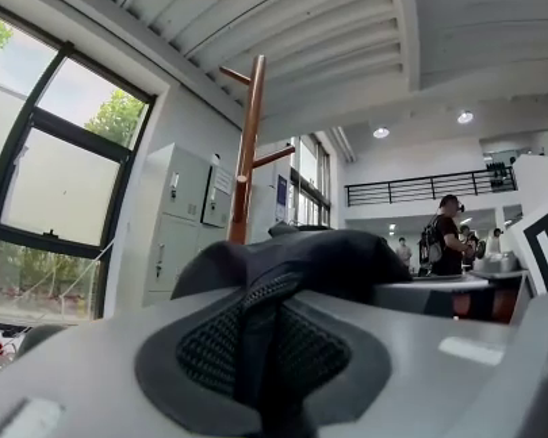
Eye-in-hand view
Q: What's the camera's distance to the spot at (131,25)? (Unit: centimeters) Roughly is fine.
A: 96
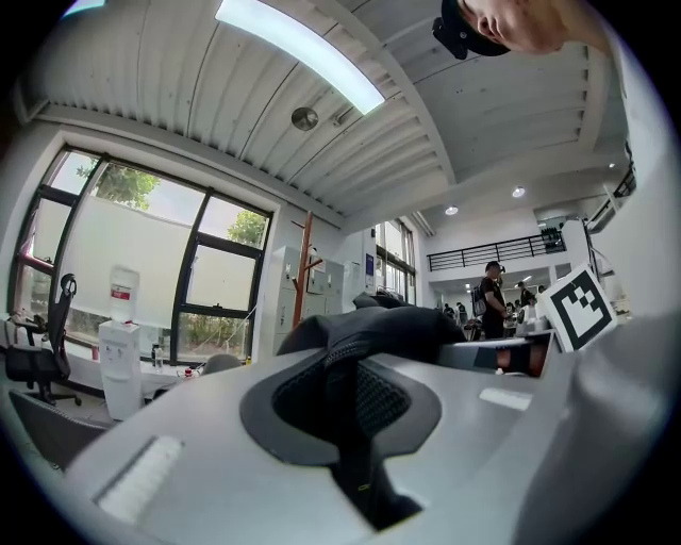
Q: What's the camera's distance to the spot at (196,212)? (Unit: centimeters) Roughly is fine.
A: 156
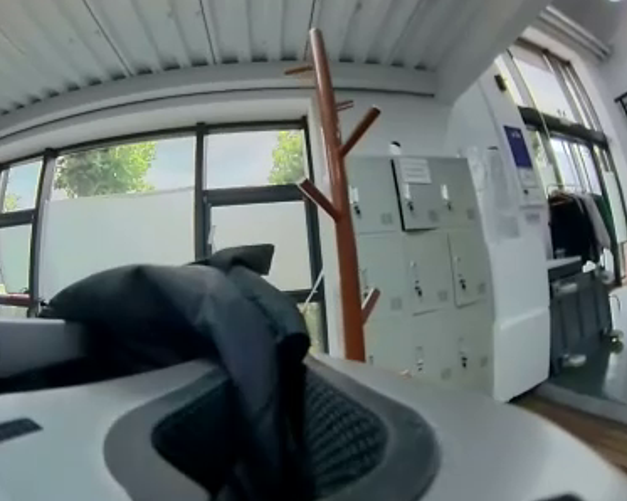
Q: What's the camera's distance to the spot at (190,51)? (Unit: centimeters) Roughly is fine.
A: 145
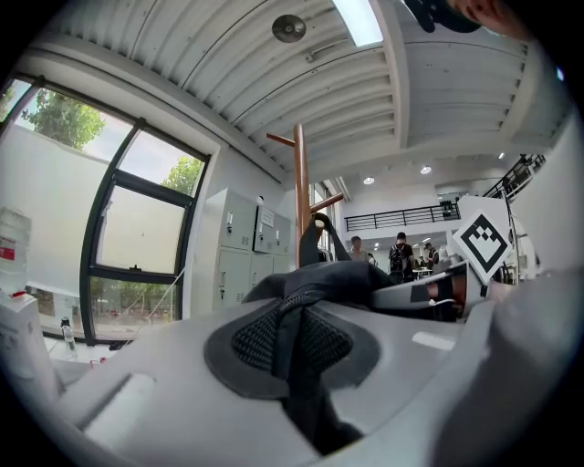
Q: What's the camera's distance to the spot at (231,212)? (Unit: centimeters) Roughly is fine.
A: 98
